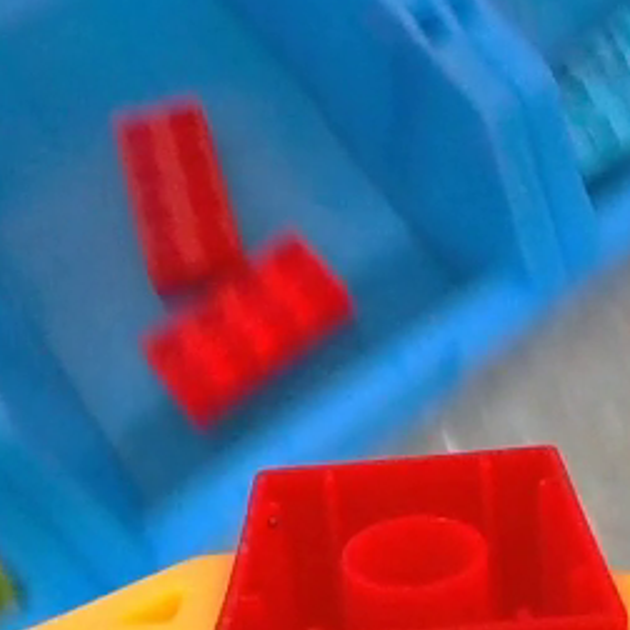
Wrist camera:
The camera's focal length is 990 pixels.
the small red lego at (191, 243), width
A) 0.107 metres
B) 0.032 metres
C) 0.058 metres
B
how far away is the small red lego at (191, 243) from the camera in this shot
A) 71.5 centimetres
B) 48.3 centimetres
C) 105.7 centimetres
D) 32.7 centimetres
D
